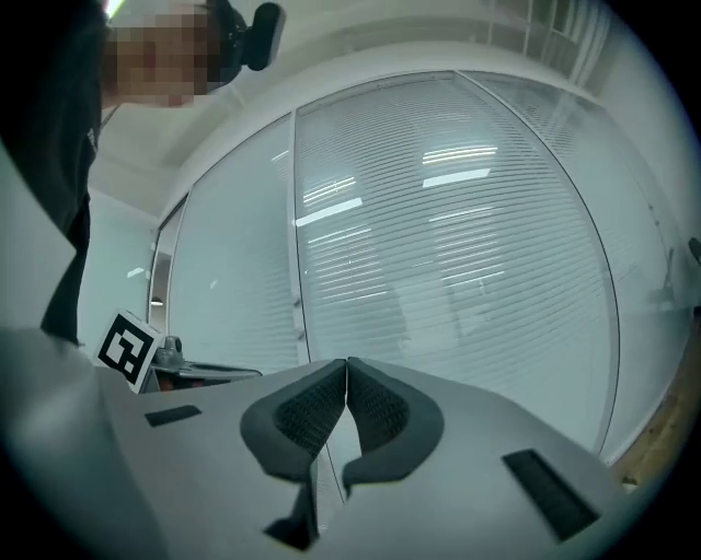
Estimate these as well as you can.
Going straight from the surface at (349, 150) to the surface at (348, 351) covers 71.2 cm.
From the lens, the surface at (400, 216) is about 44.8 cm away.
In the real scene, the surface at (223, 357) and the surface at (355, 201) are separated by 79.0 cm, point to point.
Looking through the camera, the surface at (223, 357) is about 55.2 cm away.
